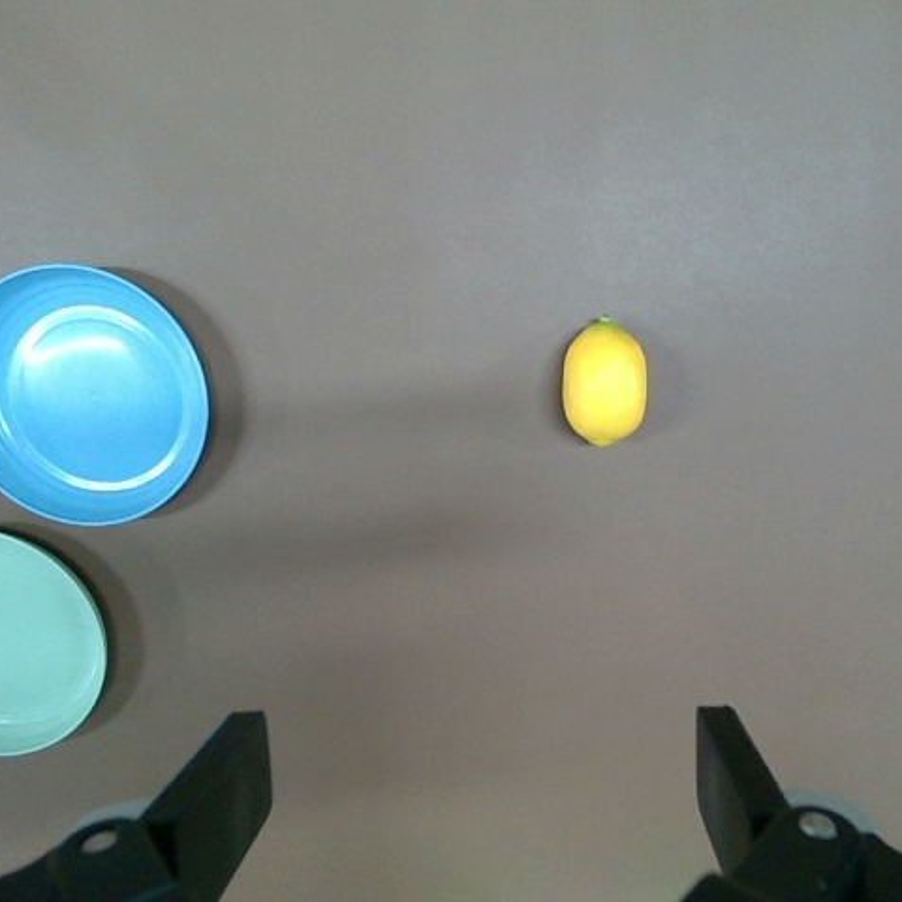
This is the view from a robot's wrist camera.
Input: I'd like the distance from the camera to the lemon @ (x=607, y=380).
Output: About 495 millimetres from the camera.
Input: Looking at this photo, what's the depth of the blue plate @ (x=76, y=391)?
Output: Depth: 553 millimetres.
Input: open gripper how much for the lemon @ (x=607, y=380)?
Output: My estimate is 60 millimetres.
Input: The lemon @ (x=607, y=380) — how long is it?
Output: Estimated 92 millimetres.
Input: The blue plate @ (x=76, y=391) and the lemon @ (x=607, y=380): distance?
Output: About 405 millimetres.
